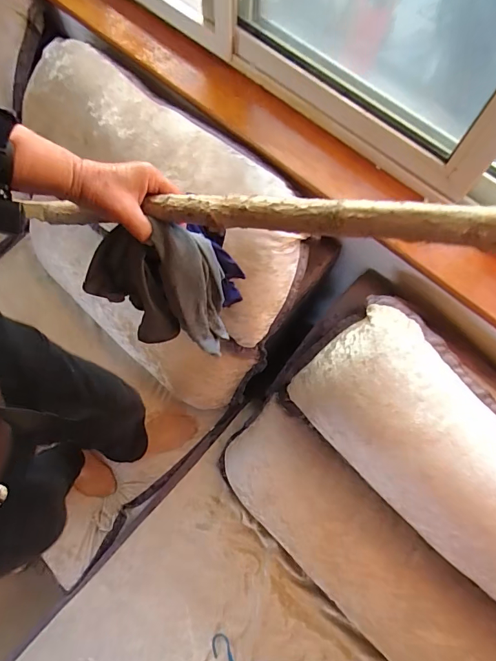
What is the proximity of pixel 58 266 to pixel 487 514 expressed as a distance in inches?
43.35

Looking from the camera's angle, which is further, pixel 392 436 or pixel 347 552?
pixel 347 552

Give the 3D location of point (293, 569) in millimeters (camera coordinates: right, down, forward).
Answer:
(111, 580, 972)

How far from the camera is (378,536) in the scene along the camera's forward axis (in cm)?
83.3

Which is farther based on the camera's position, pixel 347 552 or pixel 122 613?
pixel 122 613

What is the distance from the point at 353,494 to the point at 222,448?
36.4cm

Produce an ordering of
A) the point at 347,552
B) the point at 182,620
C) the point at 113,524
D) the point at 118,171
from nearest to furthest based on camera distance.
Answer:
the point at 118,171, the point at 347,552, the point at 182,620, the point at 113,524

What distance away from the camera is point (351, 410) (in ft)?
2.30

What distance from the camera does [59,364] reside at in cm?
59.0

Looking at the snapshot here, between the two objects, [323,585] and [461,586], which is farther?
[323,585]

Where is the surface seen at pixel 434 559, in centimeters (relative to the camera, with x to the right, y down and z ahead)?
(38.0, 46.6, 81.1)

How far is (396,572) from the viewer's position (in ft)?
2.69

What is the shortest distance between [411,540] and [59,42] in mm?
1310

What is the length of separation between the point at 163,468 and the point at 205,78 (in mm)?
959

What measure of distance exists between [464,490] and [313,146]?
673 millimetres

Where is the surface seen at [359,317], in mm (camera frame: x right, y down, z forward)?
(215, -26, 759)

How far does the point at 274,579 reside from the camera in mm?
962

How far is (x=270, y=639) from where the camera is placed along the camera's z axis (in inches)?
36.69

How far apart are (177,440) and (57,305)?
20.78 inches

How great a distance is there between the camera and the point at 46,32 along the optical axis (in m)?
1.01

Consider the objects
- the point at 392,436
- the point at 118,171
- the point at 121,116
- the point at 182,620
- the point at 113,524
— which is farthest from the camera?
the point at 113,524

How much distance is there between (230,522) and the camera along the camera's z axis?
999mm

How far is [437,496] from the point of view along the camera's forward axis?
0.65 m
